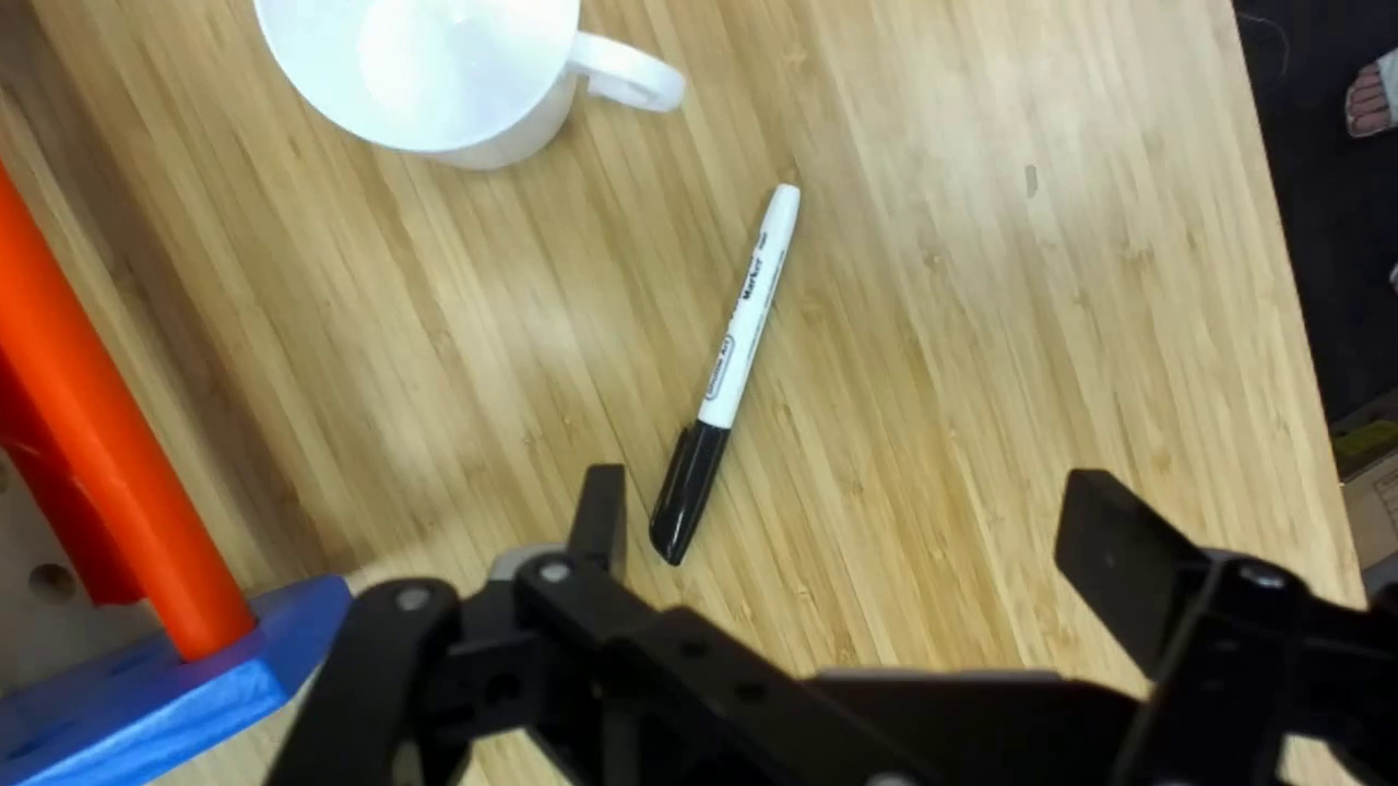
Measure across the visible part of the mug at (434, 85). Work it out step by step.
Physical span ~ 9.2 cm
Endpoints: (293, 85), (685, 85)
Span in pixels = 685 - 293 = 392 px
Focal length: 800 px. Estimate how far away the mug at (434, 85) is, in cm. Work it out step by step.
Depth = focal length * physical span / span in pixels = 800 * 9.2 / 392 = 18.8 cm
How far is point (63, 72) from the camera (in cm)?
24.8
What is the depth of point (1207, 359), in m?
0.306
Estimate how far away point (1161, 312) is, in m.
0.301
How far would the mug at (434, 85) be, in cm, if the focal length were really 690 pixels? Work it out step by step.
Depth = focal length * physical span / span in pixels = 690 * 9.2 / 392 = 16.2 cm
